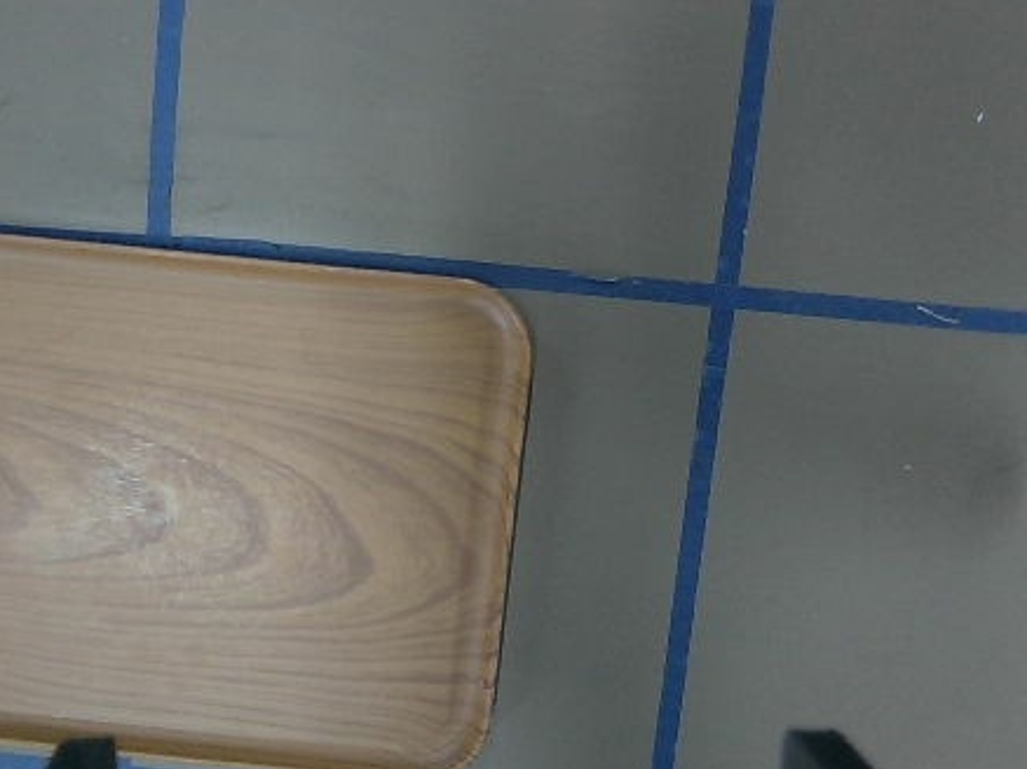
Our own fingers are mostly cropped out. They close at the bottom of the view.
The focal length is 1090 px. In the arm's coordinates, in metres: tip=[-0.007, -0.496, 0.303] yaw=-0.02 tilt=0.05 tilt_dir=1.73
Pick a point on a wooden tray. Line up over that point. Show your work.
Wooden tray: pixel (172, 502)
Spot straight below the gripper: (400, 460)
Offset right in the image: about -0.101 m
Offset up in the image: about -0.017 m
Image right, in the arm's axes = (cos(yaw), sin(yaw)) = (cos(-0.02), sin(-0.02)) = (1.000, -0.020)
Image up, in the arm's axes = (-sin(yaw), cos(yaw)) = (0.020, 1.000)
Move = offset right * image right + offset up * image up = -0.101 * (1.000, -0.020) + (-0.017) * (0.020, 1.000) = (-0.101, -0.015) m
New position = tip + move = (-0.007, -0.496) + (-0.101, -0.015) = (-0.108, -0.511) m
Length of the move = sqrt((-0.101)^2 + (-0.015)^2) = 0.102 m
Already lined up (within 0.02 m)? 0.102 >= 0.02, so no
